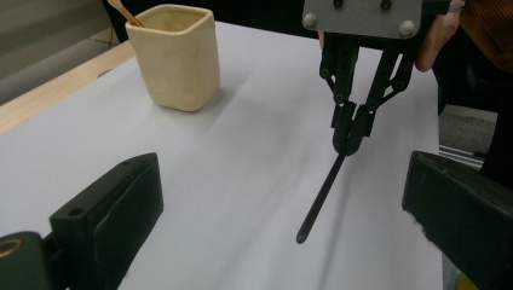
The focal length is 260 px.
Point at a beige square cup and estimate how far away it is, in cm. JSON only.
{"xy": [176, 42], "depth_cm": 27.9}
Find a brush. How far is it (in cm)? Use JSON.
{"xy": [134, 21], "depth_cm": 29.0}
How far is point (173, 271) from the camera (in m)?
0.211
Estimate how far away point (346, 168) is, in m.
0.287
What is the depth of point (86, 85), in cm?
39.9
